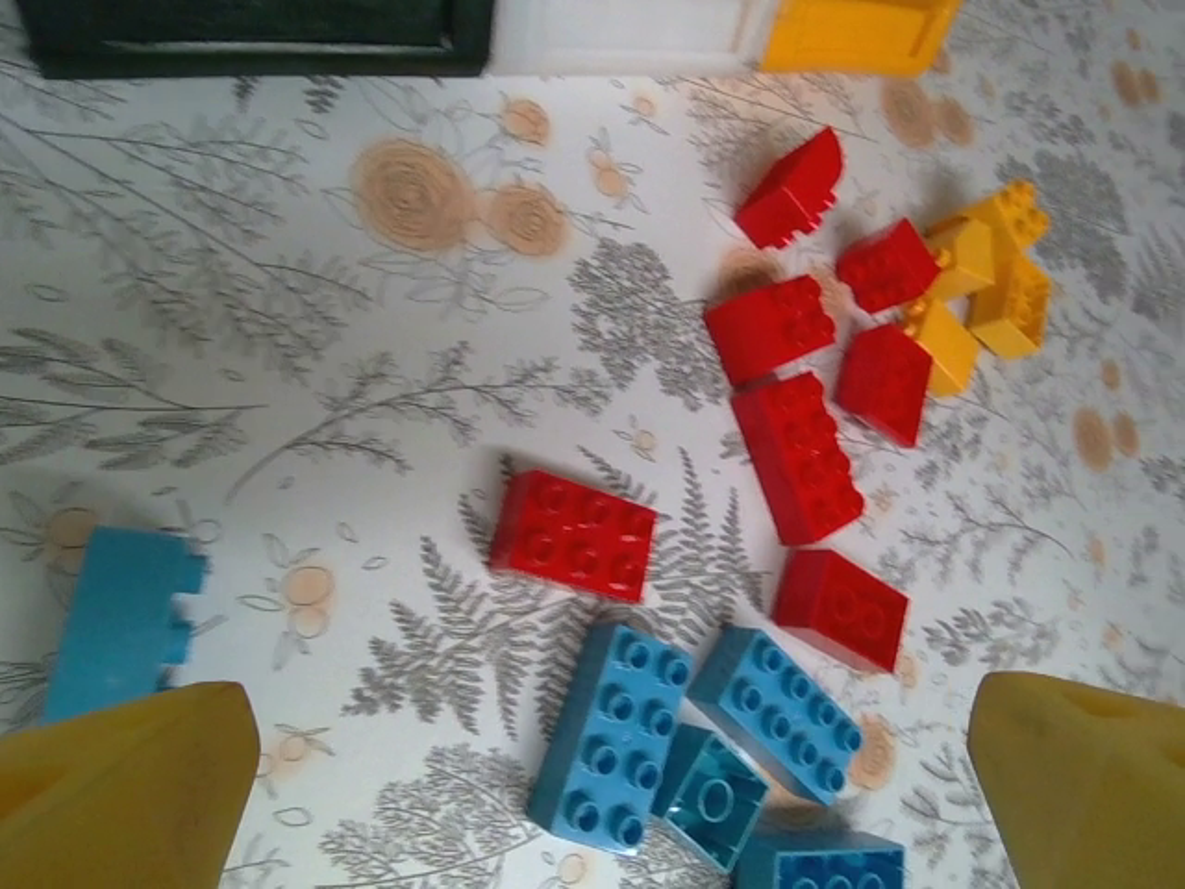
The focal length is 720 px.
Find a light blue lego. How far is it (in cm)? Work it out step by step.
Pixel: (595, 791)
Edge pixels: (578, 841), (650, 637)
Size in the image = sqrt((650 - 578)^2 + (841 - 637)^2) = 216 px
Real size: about 6.3 cm
Depth = focal length * real size / size in the image = 720 * 6.3 / 216 = 21.0 cm
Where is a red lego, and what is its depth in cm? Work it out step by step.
Pixel: (565, 532)
Edge pixels: (501, 516), (648, 551)
Size in the image = sqrt((648 - 501)^2 + (551 - 516)^2) = 151 px
Real size: about 5.0 cm
Depth = focal length * real size / size in the image = 720 * 5.0 / 151 = 23.8 cm
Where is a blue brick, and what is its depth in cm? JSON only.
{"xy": [121, 638], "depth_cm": 15.5}
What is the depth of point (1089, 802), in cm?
7.3
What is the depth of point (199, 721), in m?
0.083
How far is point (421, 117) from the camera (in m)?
0.246
